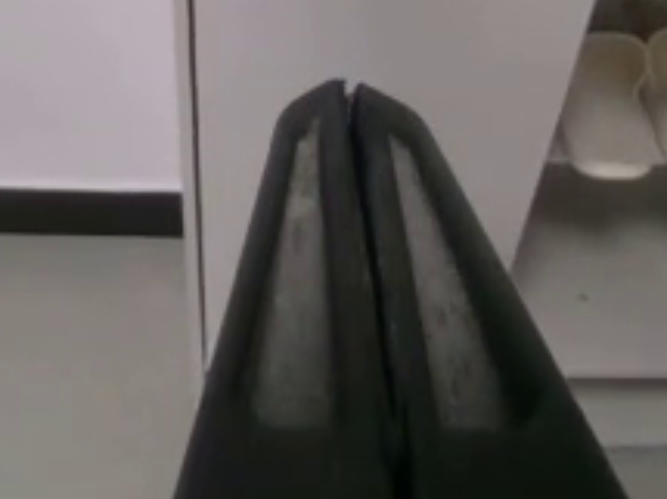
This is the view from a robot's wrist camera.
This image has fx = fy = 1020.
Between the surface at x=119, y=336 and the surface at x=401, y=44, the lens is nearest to the surface at x=401, y=44.
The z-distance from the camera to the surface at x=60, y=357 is 109.1 cm.
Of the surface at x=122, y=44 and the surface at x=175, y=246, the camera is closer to the surface at x=122, y=44.
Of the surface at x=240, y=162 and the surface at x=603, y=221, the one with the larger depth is the surface at x=603, y=221.
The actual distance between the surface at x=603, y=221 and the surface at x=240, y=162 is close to 51.3 cm.
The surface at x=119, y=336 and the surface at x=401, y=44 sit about 59.6 cm from each other.
